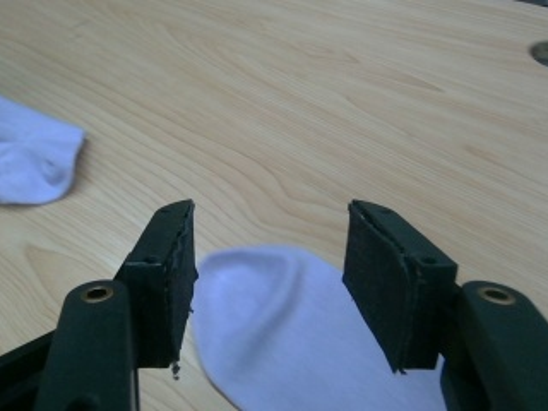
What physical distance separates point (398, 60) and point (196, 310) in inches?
10.59

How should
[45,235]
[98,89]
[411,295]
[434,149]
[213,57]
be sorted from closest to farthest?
[411,295] < [45,235] < [434,149] < [98,89] < [213,57]

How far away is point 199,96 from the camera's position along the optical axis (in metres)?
0.292

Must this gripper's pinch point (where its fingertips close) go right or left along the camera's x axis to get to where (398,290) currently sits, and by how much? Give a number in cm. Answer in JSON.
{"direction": "right", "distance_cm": 2.7}

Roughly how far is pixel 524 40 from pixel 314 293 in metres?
0.317

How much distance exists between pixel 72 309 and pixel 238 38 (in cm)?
33.6

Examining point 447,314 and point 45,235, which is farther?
point 45,235

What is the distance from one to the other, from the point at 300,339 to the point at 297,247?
0.051 metres

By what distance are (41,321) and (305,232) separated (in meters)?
0.146

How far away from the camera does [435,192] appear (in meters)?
0.236

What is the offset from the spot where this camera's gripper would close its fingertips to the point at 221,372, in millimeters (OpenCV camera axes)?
(-21, 68, 50)

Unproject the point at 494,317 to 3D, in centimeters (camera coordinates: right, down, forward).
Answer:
(3.6, 1.8, 6.4)

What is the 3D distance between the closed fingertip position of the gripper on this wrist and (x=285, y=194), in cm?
12.0

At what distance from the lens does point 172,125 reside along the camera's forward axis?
26.9 centimetres

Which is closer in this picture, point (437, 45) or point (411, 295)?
point (411, 295)

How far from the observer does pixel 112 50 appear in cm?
33.4

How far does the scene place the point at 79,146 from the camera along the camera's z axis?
0.782 feet

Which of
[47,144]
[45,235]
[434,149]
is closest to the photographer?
[45,235]

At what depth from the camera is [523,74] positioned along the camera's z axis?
1.035ft

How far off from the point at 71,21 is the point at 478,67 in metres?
0.391

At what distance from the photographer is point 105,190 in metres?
0.229

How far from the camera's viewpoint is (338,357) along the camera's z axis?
172mm

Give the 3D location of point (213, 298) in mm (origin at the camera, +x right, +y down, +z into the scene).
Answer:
(-30, 46, 183)

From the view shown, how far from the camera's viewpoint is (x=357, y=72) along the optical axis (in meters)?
0.313

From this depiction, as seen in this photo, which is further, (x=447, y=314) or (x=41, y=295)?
(x=41, y=295)

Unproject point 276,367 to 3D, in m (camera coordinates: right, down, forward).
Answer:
(0.001, 0.073, 0.168)

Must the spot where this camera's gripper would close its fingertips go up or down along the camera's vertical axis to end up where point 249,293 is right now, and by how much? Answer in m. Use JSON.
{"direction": "down", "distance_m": 0.038}
